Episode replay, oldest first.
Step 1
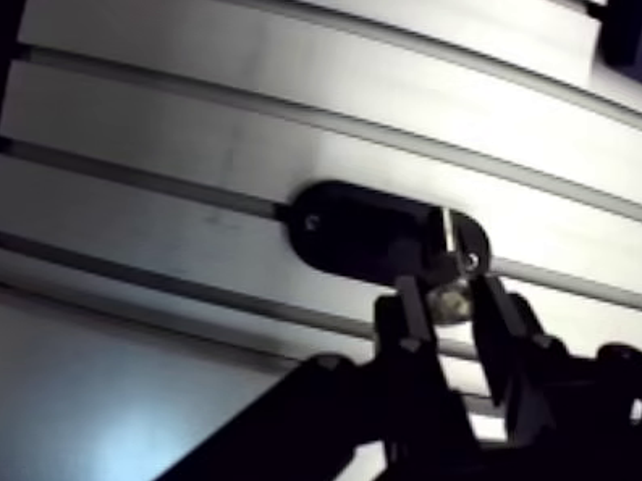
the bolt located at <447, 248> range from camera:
18.7 cm
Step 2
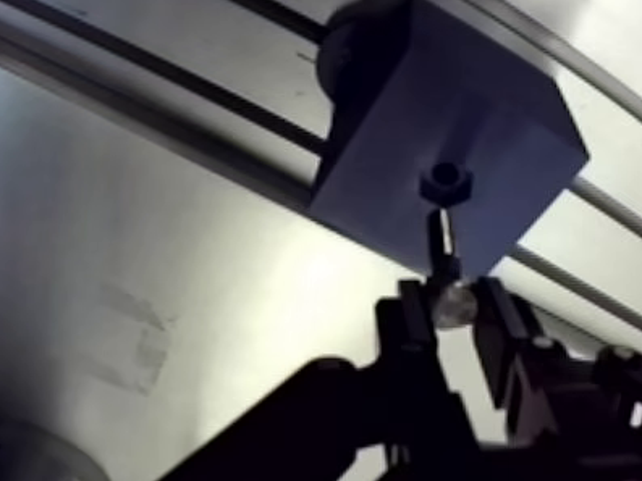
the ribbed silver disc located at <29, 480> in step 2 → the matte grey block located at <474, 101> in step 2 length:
45.4 cm
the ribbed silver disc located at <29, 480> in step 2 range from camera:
44.4 cm
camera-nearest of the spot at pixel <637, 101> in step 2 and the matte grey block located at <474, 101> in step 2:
the matte grey block located at <474, 101> in step 2
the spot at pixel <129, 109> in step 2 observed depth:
29.1 cm
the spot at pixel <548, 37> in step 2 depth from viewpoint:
24.7 cm
